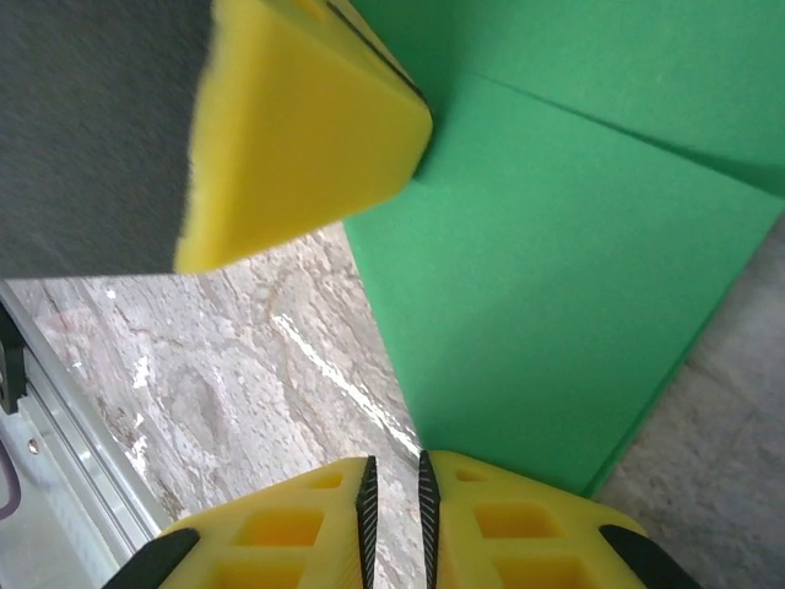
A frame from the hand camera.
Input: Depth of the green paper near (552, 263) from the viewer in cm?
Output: 7.1
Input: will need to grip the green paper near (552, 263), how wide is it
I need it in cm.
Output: 5.0
